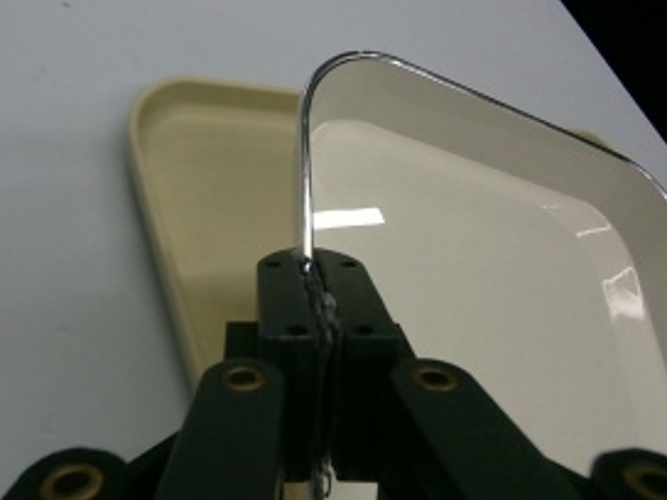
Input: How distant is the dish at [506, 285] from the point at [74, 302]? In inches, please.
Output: 4.8 inches
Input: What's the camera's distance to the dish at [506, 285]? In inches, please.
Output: 6.3 inches
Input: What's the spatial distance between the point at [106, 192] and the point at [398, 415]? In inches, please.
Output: 5.2 inches
